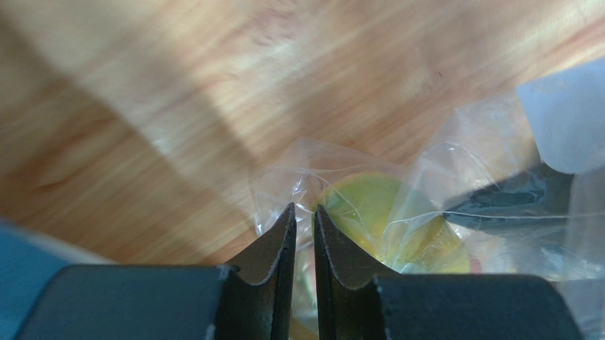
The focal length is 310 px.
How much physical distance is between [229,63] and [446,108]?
0.134m

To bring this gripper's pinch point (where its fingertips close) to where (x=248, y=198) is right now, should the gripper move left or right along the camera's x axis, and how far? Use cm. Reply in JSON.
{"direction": "left", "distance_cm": 3.3}

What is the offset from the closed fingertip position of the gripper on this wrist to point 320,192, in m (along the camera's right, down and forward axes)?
(0.009, -0.007, 0.035)

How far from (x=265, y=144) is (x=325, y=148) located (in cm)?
3.5

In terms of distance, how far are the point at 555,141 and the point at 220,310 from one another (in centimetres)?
26.6

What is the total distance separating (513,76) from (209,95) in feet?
0.626

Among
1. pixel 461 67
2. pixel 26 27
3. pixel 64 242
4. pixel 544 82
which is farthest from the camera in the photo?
pixel 544 82

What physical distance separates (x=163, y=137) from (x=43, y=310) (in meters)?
0.132

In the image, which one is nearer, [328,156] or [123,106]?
[123,106]

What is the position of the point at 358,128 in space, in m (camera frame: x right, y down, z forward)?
(0.030, -0.026, 0.180)

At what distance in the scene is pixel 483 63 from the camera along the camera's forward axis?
0.188 m

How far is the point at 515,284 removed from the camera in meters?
0.033

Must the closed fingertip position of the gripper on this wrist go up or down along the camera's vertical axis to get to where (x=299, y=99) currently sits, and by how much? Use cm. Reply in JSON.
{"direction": "up", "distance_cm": 5.8}

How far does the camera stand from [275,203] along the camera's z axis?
0.183 meters

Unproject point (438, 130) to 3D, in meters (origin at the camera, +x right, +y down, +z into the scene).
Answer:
(0.086, -0.028, 0.198)

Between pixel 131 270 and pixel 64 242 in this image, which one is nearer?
pixel 131 270

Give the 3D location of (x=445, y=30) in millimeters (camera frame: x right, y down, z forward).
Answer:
(78, -81, 173)

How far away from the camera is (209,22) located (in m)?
0.139

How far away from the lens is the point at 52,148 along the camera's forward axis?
14.0 cm

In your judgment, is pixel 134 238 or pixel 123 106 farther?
pixel 134 238

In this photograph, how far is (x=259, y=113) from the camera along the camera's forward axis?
161 millimetres

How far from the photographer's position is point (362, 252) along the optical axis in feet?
0.298

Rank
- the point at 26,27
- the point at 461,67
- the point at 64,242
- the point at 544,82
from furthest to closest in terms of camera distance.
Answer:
the point at 544,82 > the point at 461,67 > the point at 64,242 > the point at 26,27

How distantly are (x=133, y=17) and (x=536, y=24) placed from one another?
22.6 cm

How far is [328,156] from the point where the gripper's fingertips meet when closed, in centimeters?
4.5

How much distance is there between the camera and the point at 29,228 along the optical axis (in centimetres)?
15.0

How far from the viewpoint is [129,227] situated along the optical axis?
16.4 cm
